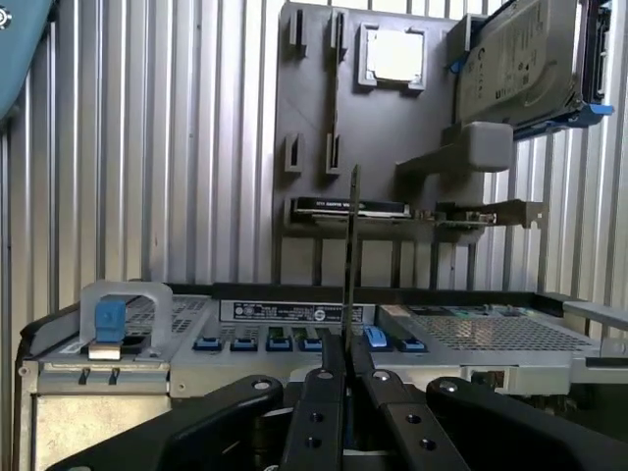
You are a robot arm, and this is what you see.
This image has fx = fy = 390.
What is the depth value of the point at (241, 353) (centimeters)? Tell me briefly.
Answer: The z-distance from the camera to the point at (241, 353) is 21.6 cm.
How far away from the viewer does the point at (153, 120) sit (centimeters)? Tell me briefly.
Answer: The point at (153, 120) is at a depth of 35.0 cm.
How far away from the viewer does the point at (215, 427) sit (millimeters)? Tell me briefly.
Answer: From the viewpoint of this photo, the point at (215, 427) is 89 mm away.
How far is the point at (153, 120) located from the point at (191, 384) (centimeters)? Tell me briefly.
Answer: Taking depth into account, the point at (153, 120) and the point at (191, 384) are 25.3 cm apart.
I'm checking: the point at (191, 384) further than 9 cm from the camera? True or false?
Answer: true
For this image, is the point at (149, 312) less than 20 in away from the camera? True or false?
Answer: true
